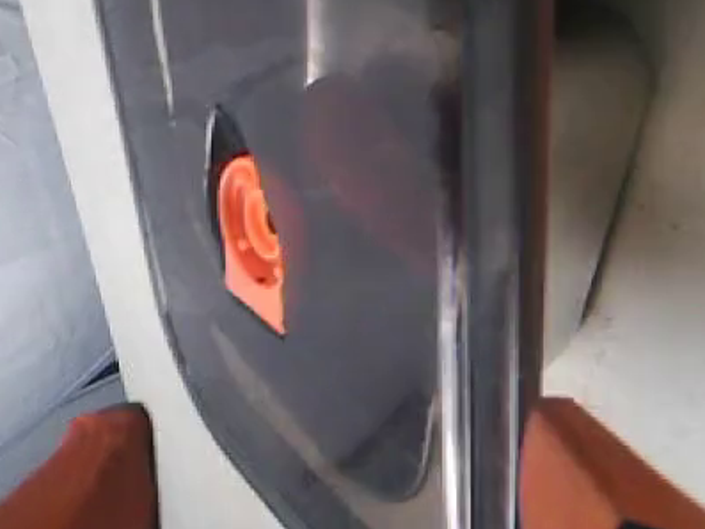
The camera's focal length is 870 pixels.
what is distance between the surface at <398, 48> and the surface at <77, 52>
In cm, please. It comes to 41.4 centimeters.
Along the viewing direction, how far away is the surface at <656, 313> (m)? The surface at <656, 313> sits about 0.207 meters away.
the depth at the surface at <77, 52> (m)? 0.493 meters, roughly.
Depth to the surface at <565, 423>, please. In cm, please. It's roughly 10.8 centimeters from the lens.
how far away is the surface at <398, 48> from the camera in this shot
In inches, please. Maybe 4.9 inches.
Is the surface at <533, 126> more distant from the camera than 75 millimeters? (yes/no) Yes
